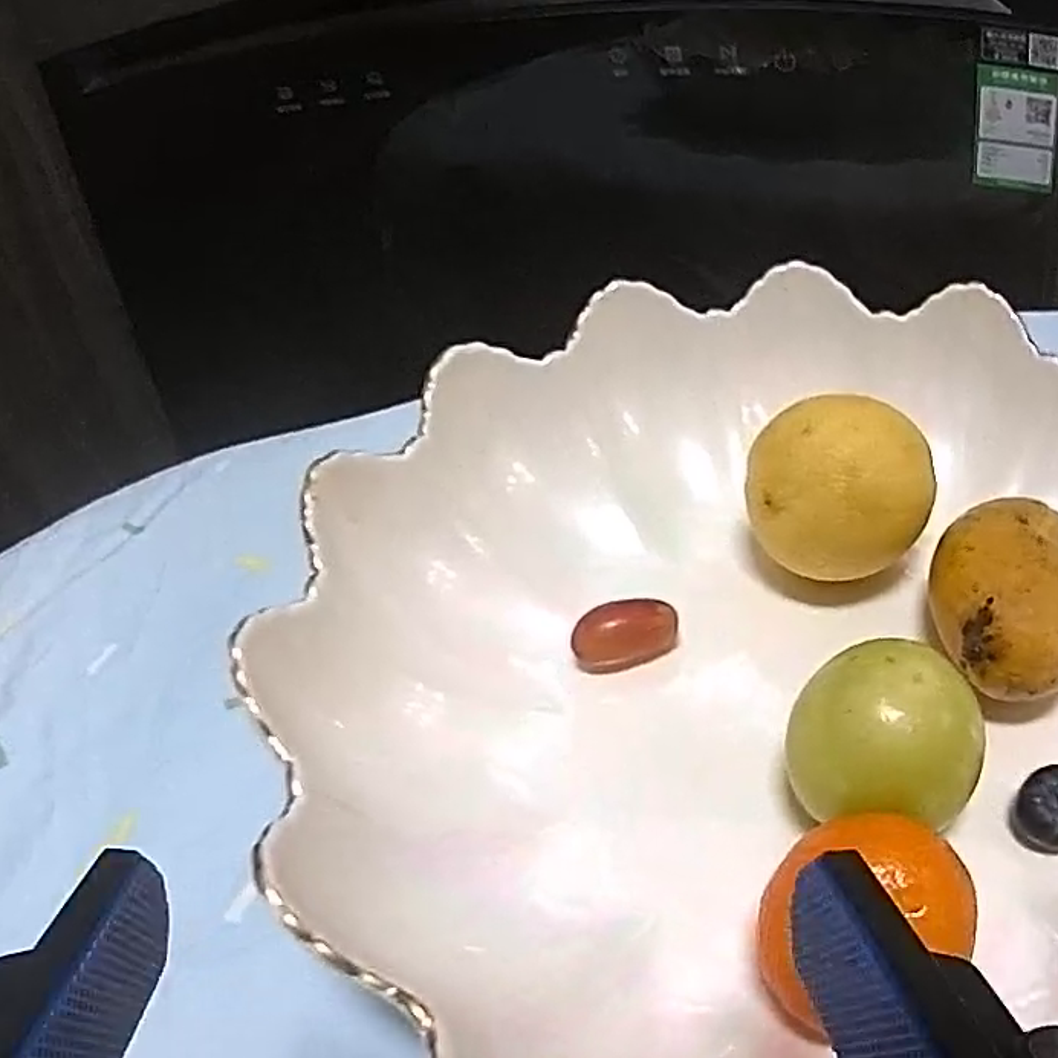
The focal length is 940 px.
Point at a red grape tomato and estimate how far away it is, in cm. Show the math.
Position in the image: (621, 632)
Opposite edges: (570, 648), (677, 621)
Apparent size = √((677 - 570)² + (648 - 621)²) = 110 px
Real size ≈ 3.1 cm
Depth = focal length · real size / apparent size = 940 · 3.1 / 110 = 26.5 cm
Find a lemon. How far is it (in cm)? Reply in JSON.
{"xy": [838, 486], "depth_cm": 23.8}
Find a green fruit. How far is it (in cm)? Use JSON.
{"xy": [884, 731], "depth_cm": 18.6}
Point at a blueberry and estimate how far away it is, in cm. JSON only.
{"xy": [1054, 806], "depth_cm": 19.4}
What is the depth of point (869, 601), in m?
0.264
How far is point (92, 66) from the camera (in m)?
0.467
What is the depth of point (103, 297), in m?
0.596
